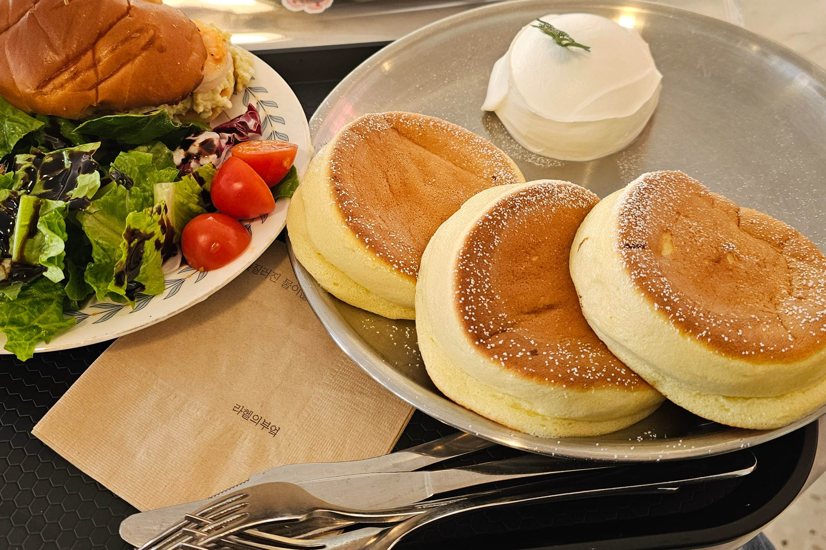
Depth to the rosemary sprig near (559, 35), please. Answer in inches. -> Roughly 13.9 inches.
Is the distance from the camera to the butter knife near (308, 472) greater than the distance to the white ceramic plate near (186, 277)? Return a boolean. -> False
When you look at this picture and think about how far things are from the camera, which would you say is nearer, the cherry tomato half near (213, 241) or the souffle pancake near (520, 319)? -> the souffle pancake
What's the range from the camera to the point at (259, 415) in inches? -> Maybe 11.0 inches.
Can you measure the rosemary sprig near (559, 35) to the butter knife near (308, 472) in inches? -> Roughly 10.0 inches.
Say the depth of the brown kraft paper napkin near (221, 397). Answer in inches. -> Approximately 11.2 inches.
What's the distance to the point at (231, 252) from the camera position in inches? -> Approximately 11.8 inches.
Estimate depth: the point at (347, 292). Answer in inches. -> 11.2 inches, roughly.
